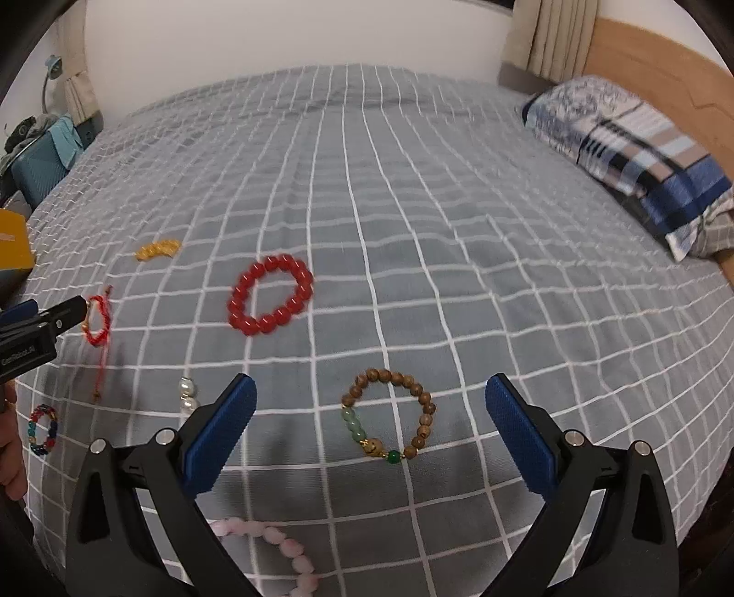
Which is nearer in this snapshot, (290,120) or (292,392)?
(292,392)

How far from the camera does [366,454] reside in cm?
15.0

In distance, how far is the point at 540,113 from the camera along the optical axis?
570 millimetres

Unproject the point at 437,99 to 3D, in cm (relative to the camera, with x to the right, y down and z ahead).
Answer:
(18.1, -57.6, 65.4)

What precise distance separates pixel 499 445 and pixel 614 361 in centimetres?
14.9

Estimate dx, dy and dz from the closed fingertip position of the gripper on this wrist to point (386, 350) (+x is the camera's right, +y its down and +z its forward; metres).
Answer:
(0.007, -0.001, 0.065)

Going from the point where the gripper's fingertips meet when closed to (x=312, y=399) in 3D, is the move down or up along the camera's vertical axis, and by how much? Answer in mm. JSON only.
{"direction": "down", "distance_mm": 27}

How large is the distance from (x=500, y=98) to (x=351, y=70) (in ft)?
1.654

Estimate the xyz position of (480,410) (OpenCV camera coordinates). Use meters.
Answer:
(0.070, 0.074, 0.169)

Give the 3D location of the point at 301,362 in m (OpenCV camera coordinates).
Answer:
(-0.050, 0.043, 0.184)

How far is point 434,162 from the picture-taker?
1.324ft

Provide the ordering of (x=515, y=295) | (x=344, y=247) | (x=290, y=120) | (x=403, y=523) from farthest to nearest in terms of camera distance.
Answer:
(x=290, y=120) → (x=344, y=247) → (x=515, y=295) → (x=403, y=523)

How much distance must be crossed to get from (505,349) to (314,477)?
16.0 centimetres

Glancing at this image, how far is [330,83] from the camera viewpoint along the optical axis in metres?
0.642

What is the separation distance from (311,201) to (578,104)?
2.449ft

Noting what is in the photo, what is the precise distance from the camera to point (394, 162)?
39.7cm

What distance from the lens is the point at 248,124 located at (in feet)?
1.754

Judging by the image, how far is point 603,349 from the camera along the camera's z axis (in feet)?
0.635

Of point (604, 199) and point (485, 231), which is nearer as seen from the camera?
point (485, 231)

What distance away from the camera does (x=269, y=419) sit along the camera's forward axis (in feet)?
0.515

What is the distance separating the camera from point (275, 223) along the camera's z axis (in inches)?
10.73

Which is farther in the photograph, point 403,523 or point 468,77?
point 468,77

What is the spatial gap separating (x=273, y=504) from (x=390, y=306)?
6.36 inches

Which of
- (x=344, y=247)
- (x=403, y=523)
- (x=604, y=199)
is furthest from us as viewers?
(x=604, y=199)

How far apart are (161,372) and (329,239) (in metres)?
0.189

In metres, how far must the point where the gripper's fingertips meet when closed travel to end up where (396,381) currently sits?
0.054

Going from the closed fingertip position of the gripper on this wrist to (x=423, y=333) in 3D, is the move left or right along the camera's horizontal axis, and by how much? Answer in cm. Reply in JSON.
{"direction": "right", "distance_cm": 3.4}
